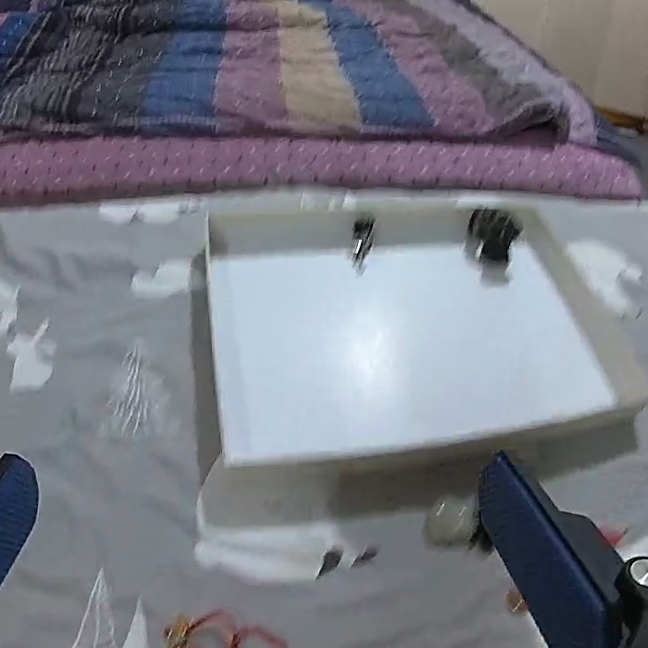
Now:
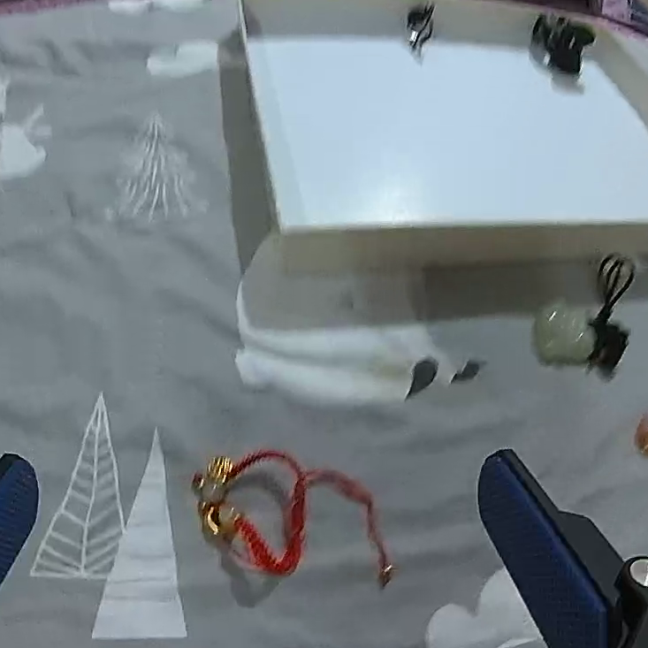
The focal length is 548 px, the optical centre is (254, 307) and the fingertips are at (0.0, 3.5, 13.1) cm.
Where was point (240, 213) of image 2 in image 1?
[201, 434]
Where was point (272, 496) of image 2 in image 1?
[217, 643]
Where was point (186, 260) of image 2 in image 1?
[161, 472]
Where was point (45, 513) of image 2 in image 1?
out of view
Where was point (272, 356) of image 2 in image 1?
[221, 547]
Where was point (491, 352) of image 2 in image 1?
[388, 539]
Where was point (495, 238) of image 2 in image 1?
[394, 456]
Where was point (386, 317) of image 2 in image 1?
[307, 517]
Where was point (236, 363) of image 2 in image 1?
[195, 552]
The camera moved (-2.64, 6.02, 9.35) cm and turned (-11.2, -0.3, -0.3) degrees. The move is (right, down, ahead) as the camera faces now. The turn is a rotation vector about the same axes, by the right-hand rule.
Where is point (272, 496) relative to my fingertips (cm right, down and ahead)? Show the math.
Same point in image 1: (217, 643)
Lens distortion: too large to triangulate
Depth by eye ~ 19.9 cm
Right of the camera ~ 0.7 cm
Down from the camera ~ 7.2 cm
From the fingertips = (right, down, depth) - fingertips = (0.7, 7.2, 19.9) - (0.0, 3.5, 13.1) = (0.7, 3.7, 6.8) cm
Between the fingers? no
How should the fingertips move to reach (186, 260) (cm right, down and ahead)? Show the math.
Same point in image 1: (161, 472)
Lens distortion: too large to triangulate
Depth by eye ~ 25.7 cm
Right of the camera = (x - centre x) * depth / focal length = (186 - 254) * 25.7 / 548 = -3.2 cm
Down from the camera = (y - centre y) * depth / focal length = (260 - 307) * 25.7 / 548 = -2.2 cm
From the fingertips = (right, down, depth) - fingertips = (-3.2, -2.2, 25.7) - (0.0, 3.5, 13.1) = (-3.2, -5.7, 12.6) cm
Between the fingers? no
